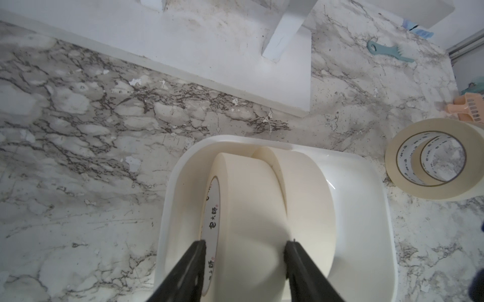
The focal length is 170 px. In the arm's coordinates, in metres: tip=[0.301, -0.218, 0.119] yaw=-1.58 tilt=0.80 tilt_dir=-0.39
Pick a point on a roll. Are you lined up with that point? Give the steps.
Roll: pixel (411, 157)
Spot straight below the gripper: (244, 249)
Offset right in the image ≈ 0.322 m
Offset up in the image ≈ 0.090 m
Image right, in the arm's axes = (cos(yaw), sin(yaw)) = (cos(-1.58), sin(-1.58)) = (-0.009, -1.000)
Image up, in the arm's axes = (-sin(yaw), cos(yaw)) = (1.000, -0.009)
Move = offset right × image right + offset up × image up = 0.322 × (-0.009, -1.000) + 0.090 × (1.000, -0.009) = (0.087, -0.323) m
New position = tip + move = (0.301, -0.218) + (0.087, -0.323) = (0.388, -0.541) m
Length of the move = √(0.087² + (-0.323)²) = 0.335 m
Lined up (within 0.02 m)? 0.335 ≥ 0.02, so no
